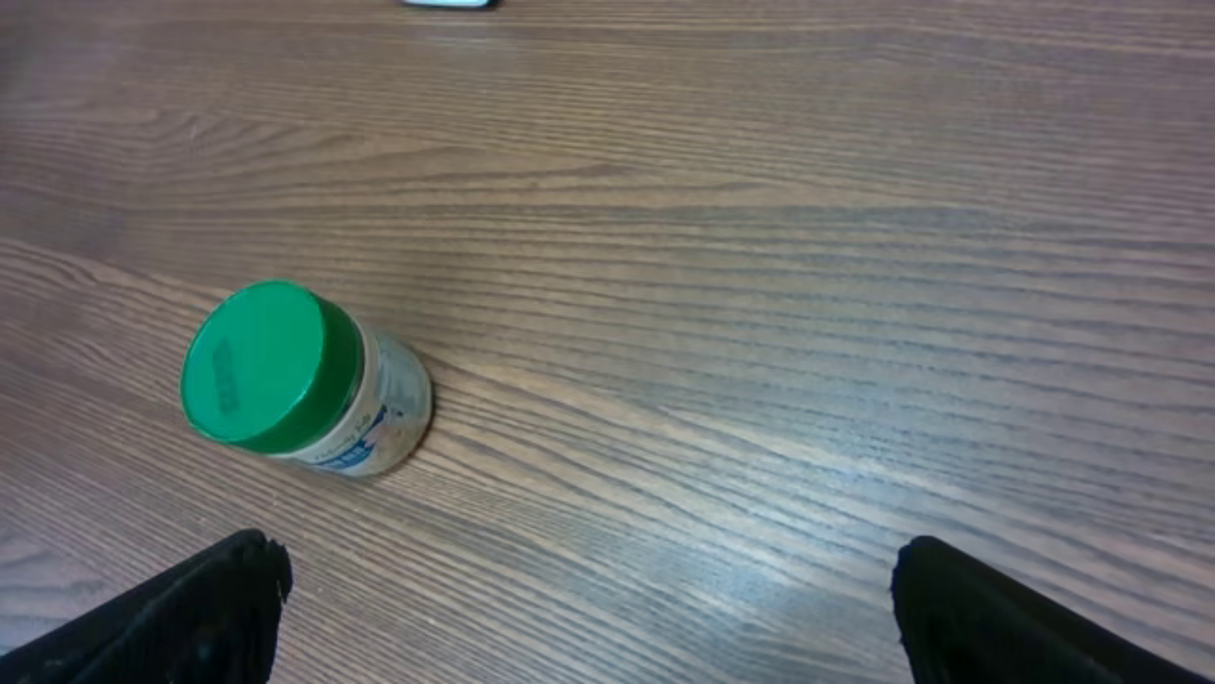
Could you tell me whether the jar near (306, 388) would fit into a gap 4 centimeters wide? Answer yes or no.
no
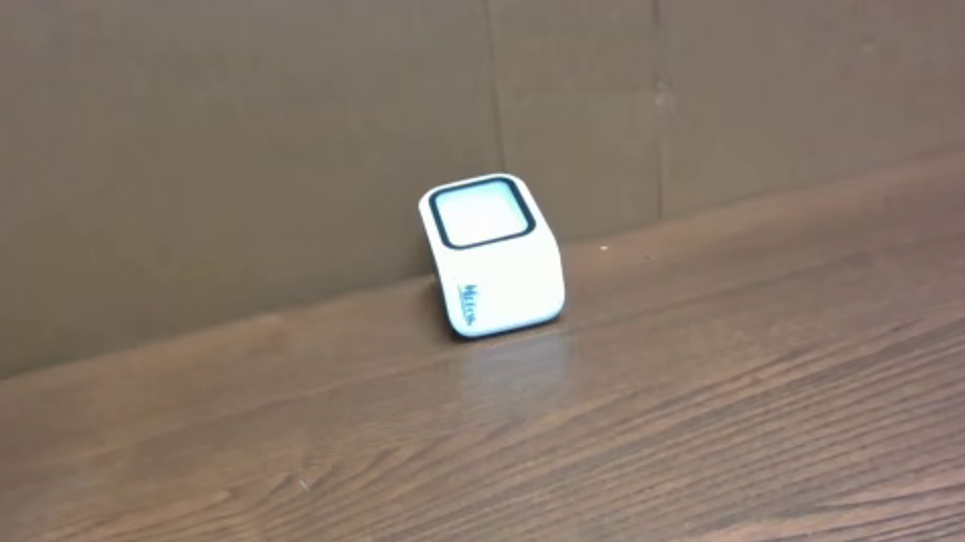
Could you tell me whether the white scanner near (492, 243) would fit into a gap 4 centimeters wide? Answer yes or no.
no
